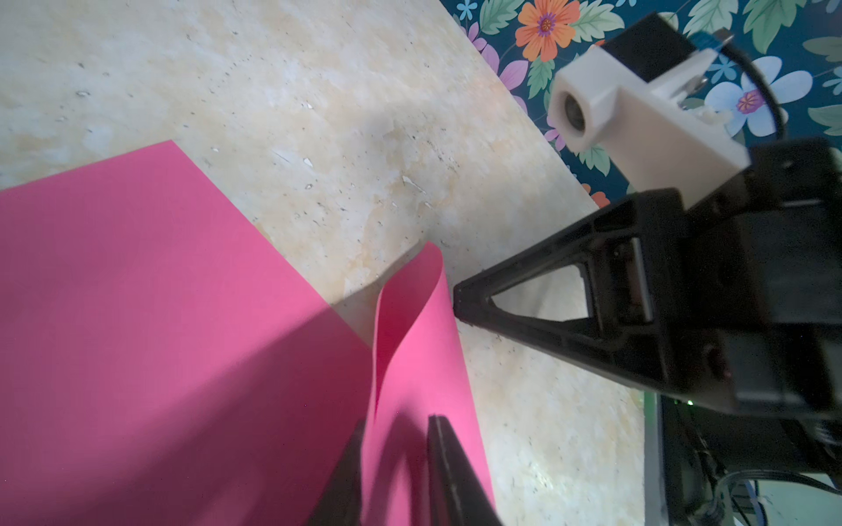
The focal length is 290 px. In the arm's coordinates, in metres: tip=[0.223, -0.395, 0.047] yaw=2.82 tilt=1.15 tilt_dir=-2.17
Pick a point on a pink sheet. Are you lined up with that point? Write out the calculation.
Pink sheet: at (188, 388)
Where the gripper would land, going straight down: (407, 430)
Offset right in the picture ≈ -0.065 m
Offset up in the picture ≈ 0.011 m
Picture right, in the arm's axes = (cos(yaw), sin(yaw)) = (cos(2.82), sin(2.82)) = (-0.949, 0.316)
Picture up, in the arm's axes = (-sin(yaw), cos(yaw)) = (-0.316, -0.949)
Move = offset right * picture right + offset up * picture up = -0.065 * (-0.949, 0.316) + 0.011 * (-0.316, -0.949) = (0.058, -0.031) m
Goal = tip + move = (0.223, -0.395) + (0.058, -0.031) = (0.281, -0.426) m
Distance to move = sqrt(0.058^2 + (-0.031)^2) = 0.066 m
Lined up (within 0.02 m)? 0.066 >= 0.02, so no
